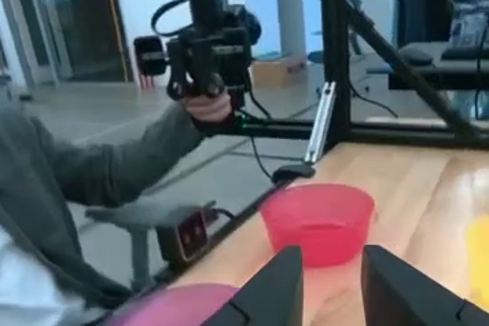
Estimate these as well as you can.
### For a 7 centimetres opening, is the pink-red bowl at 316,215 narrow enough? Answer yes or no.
no

